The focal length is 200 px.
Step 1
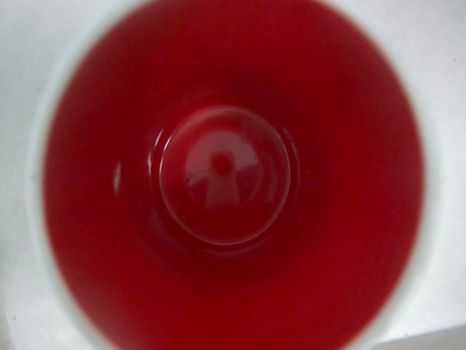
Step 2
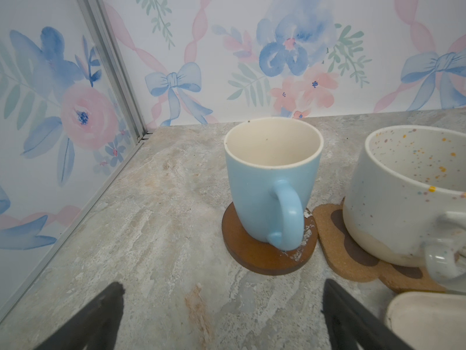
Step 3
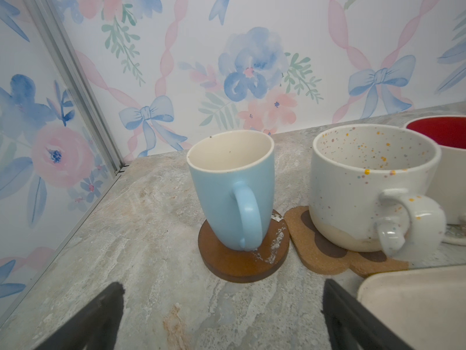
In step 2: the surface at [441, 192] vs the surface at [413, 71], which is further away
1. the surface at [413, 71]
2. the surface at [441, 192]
1
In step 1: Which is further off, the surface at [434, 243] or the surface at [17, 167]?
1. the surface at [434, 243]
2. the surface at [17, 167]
1
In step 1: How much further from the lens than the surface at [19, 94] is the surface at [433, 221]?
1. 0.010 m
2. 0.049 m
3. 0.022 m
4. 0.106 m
3
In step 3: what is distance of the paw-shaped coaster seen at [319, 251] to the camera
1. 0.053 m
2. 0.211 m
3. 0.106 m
2
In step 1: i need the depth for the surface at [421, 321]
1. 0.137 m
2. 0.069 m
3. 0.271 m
1
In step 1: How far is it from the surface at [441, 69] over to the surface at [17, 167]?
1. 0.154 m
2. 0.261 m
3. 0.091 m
2
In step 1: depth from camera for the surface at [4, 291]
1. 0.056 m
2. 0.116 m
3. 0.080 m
2
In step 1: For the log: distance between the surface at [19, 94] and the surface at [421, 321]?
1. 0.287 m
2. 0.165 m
1
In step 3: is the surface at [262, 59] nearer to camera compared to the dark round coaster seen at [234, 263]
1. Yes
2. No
2
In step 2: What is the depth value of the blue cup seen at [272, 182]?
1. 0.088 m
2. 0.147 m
2
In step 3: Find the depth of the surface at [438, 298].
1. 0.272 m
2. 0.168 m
2
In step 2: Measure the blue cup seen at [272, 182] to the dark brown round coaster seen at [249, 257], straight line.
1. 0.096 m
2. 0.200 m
1
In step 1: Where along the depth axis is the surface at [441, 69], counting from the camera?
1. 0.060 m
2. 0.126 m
2
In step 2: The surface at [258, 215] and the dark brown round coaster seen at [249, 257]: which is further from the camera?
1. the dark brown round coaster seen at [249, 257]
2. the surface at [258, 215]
1
